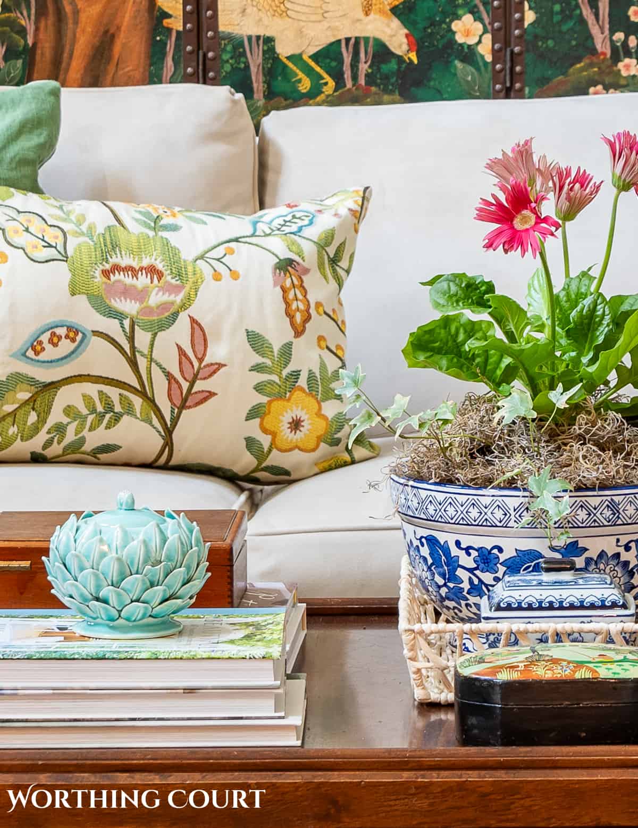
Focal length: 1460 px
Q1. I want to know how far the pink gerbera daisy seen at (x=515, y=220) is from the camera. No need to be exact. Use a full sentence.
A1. Looking through the camera, the pink gerbera daisy seen at (x=515, y=220) is about 1.4 m away.

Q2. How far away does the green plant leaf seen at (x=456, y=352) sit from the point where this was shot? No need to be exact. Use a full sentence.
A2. The range from the camera to the green plant leaf seen at (x=456, y=352) is 1.4 m.

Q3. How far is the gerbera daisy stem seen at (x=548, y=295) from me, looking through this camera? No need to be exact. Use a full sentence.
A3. The distance between the lens and the gerbera daisy stem seen at (x=548, y=295) is 1.4 m.

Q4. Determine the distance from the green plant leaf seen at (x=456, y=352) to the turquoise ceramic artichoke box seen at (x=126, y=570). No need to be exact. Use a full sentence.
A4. From the green plant leaf seen at (x=456, y=352) to the turquoise ceramic artichoke box seen at (x=126, y=570) it is 0.4 m.

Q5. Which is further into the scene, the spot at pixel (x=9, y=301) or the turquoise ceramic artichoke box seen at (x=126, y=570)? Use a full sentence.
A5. Ranking the spot at pixel (x=9, y=301) and the turquoise ceramic artichoke box seen at (x=126, y=570) by depth, the farther comes out as the spot at pixel (x=9, y=301).

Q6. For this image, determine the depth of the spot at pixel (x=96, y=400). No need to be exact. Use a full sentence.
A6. Looking through the camera, the spot at pixel (x=96, y=400) is about 2.1 m away.

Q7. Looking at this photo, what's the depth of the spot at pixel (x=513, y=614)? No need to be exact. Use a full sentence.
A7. The spot at pixel (x=513, y=614) sits 1.3 m from the camera.

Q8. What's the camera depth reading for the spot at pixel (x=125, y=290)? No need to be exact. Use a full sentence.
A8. Measured from the camera, the spot at pixel (x=125, y=290) is 2.1 m away.

